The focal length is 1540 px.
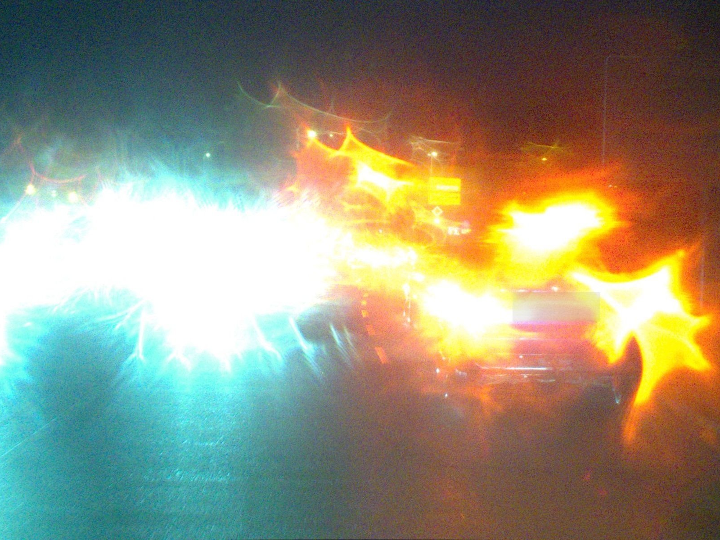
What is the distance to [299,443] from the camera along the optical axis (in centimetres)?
1164

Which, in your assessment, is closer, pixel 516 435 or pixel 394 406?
pixel 516 435

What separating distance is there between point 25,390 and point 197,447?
188 inches

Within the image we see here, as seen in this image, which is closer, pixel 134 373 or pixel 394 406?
pixel 394 406

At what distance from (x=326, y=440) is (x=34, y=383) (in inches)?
204

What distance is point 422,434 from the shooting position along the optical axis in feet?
41.2

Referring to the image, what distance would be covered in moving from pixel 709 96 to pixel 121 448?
22355 mm

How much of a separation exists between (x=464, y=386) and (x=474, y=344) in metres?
0.37

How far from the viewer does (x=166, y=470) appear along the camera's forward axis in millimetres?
10179

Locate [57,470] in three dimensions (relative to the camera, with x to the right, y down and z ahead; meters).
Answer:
(-2.05, 1.35, 10.43)

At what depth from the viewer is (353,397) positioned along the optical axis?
15101 millimetres

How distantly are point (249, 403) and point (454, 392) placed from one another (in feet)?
8.37

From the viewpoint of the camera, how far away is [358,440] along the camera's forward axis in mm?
12120

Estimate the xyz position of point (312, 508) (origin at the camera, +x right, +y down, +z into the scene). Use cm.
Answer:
(-27, 137, 892)

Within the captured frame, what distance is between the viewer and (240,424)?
1306 cm

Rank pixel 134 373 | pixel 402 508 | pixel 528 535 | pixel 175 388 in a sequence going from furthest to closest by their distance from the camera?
pixel 134 373
pixel 175 388
pixel 402 508
pixel 528 535

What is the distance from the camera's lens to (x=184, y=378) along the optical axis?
17175 millimetres

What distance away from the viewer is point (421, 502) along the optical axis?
9.12 meters

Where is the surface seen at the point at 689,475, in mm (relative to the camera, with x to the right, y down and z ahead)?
(2199, 1363, 10330)

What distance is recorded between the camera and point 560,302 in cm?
1280

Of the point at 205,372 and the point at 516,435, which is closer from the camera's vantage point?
the point at 516,435

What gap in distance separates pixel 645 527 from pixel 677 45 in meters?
24.0

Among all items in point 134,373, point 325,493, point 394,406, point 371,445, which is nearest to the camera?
point 325,493
